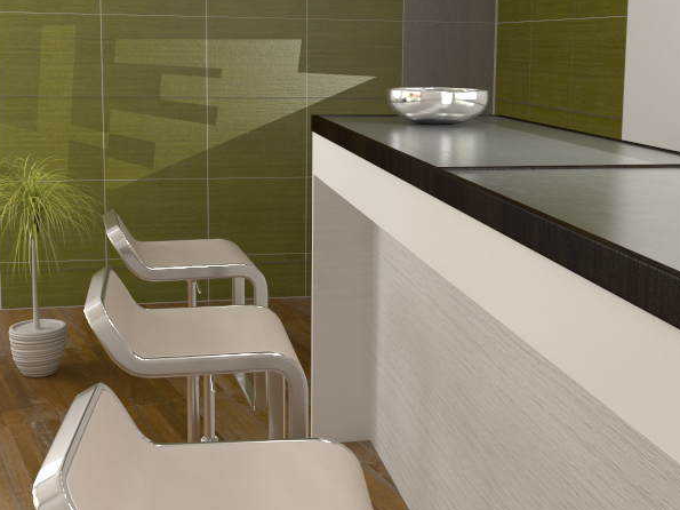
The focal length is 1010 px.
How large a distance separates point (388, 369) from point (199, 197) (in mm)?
2357

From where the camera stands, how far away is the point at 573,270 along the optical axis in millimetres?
1288

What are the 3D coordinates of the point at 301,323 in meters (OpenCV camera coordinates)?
(-0.19, 0.33, 5.06)

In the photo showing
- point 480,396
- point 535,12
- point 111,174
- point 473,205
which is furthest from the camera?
point 111,174

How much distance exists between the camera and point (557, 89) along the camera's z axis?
4.68 m

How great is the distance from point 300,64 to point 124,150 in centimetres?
101

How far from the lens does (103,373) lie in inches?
169

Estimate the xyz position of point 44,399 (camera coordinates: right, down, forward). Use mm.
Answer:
(-1131, 550, 3998)

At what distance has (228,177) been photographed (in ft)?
17.6

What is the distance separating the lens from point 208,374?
2.08 metres

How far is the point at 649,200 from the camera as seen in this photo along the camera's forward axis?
1567 millimetres

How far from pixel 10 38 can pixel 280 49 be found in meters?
1.33

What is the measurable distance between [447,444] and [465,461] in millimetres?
155

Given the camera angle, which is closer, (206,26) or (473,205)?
(473,205)

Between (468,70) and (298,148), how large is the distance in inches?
40.3

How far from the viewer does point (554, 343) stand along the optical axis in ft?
4.50

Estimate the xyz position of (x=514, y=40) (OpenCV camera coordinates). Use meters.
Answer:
(0.91, -1.12, 5.20)

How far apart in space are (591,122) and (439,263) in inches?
104

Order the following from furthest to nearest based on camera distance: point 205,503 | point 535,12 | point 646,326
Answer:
point 535,12 → point 205,503 → point 646,326

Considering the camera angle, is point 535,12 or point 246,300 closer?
point 535,12

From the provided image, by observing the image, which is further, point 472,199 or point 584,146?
point 584,146

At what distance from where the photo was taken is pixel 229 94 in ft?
17.3

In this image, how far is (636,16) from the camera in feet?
12.8
